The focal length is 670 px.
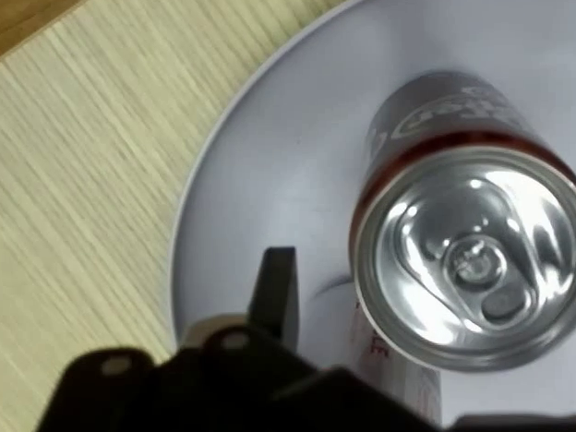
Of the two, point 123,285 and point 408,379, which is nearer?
point 408,379

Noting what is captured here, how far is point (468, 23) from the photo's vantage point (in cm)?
22.1

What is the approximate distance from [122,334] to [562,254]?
0.202m

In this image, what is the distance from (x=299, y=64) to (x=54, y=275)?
0.448 feet

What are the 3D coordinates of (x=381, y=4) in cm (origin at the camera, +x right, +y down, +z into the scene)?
(3.1, -7.0, 21.8)

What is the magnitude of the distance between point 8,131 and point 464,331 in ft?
0.637

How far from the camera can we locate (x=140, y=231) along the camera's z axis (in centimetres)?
27.3

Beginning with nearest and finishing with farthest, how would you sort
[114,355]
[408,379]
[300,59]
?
[114,355]
[408,379]
[300,59]

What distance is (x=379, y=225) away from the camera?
0.146m

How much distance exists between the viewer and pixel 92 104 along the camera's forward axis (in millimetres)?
257

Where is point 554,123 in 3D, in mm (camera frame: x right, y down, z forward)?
(95, -33, 231)

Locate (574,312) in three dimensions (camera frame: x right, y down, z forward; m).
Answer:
(0.063, 0.021, 0.145)

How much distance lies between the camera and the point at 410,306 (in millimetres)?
150

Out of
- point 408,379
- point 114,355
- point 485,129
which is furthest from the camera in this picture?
point 408,379

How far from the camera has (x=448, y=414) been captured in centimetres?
28.2

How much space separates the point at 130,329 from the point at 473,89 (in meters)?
0.174

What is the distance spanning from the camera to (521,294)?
0.476ft

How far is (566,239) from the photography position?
5.48 inches

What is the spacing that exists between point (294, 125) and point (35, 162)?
0.338ft

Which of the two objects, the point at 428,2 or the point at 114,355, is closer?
the point at 114,355

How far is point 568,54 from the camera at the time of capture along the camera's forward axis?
22.2 centimetres

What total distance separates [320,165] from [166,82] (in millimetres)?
64

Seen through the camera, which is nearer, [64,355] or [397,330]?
[397,330]
